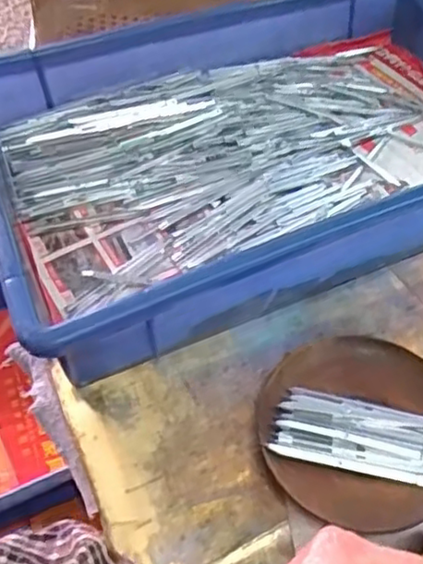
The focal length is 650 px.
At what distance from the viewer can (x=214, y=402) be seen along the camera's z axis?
402 mm

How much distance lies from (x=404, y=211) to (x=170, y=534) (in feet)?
0.764

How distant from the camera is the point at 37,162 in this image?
527 millimetres

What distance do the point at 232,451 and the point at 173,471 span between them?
0.035 m

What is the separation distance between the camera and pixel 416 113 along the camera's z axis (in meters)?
0.552

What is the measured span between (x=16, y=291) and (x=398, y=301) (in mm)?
246

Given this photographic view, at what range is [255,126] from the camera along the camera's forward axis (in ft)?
1.731

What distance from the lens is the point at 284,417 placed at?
1.235 ft

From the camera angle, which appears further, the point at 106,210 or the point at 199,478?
the point at 106,210

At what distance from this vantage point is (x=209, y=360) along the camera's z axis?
1.396ft

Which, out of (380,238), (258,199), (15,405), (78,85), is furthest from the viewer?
(15,405)

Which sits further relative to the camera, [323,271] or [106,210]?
[106,210]

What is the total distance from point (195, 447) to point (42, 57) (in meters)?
0.325

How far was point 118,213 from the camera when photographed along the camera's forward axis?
1.622 feet

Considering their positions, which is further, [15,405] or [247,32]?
[15,405]

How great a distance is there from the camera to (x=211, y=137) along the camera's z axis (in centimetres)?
51.9

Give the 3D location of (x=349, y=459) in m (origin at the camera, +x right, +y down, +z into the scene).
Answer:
(0.076, 0.097, 0.359)

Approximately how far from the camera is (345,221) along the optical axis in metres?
0.385

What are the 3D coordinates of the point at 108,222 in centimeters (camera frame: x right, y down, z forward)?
(-7.7, -4.5, 49.3)

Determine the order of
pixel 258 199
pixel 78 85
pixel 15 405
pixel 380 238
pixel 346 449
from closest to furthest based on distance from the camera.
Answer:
pixel 346 449 < pixel 380 238 < pixel 258 199 < pixel 78 85 < pixel 15 405

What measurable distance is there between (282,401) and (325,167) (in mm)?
210

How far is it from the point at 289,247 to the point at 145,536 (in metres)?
0.174

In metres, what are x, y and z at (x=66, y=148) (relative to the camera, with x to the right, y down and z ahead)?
(-0.116, -0.108, 0.528)
